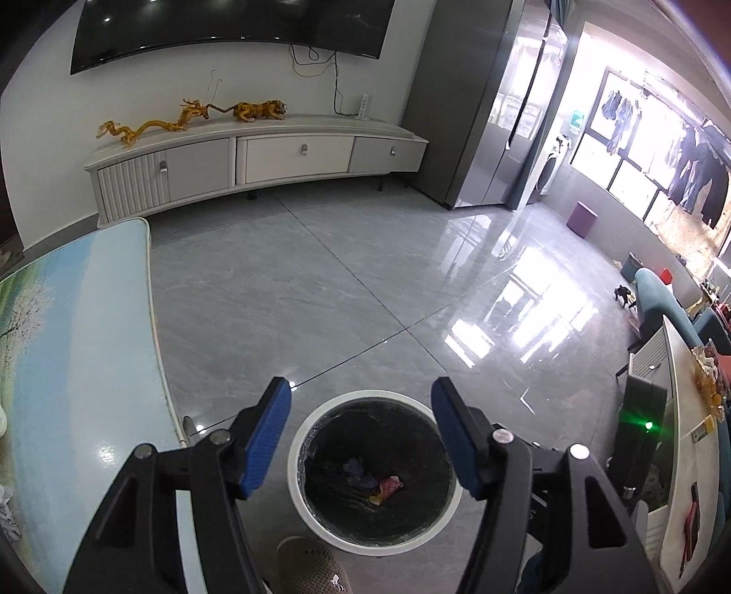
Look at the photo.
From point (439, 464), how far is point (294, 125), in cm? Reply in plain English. Taking depth into account, point (439, 464) and point (294, 125) are 129.9 centimetres apart.
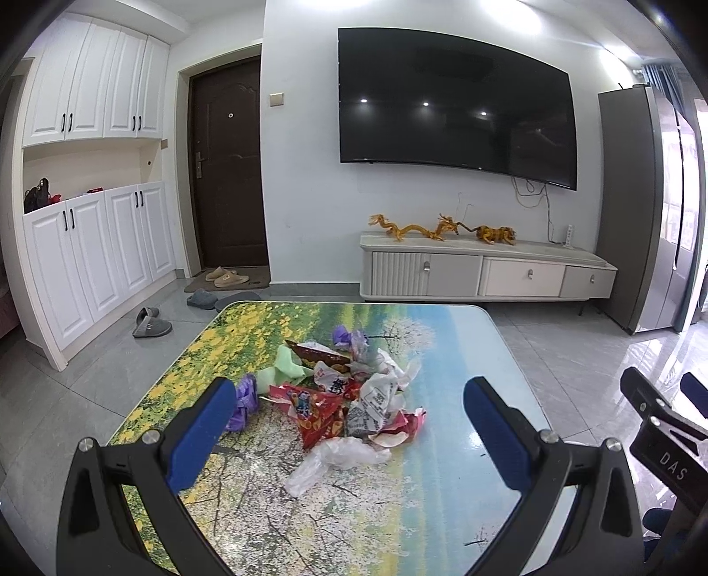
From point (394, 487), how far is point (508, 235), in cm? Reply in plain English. Taking depth into account, point (394, 487) and point (508, 235) are 154.1 centimetres apart.
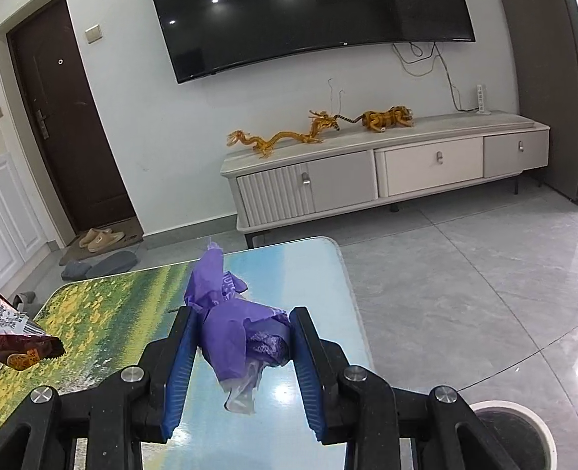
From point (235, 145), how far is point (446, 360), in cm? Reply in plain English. Taking depth into account, point (235, 145) and point (446, 360) are 126.8 centimetres apart.
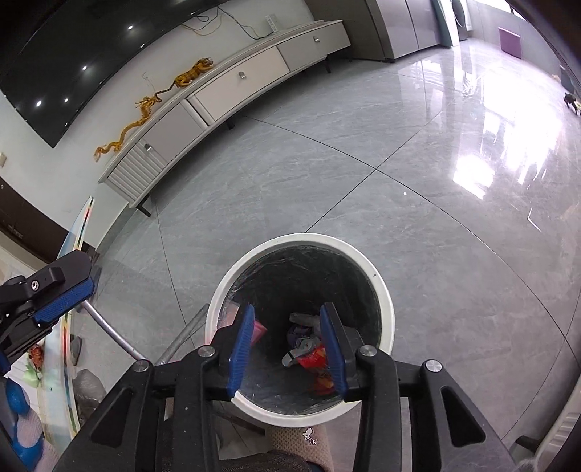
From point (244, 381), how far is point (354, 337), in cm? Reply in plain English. Taking depth into account, point (244, 381) and point (354, 337) are 24.8 centimetres apart.
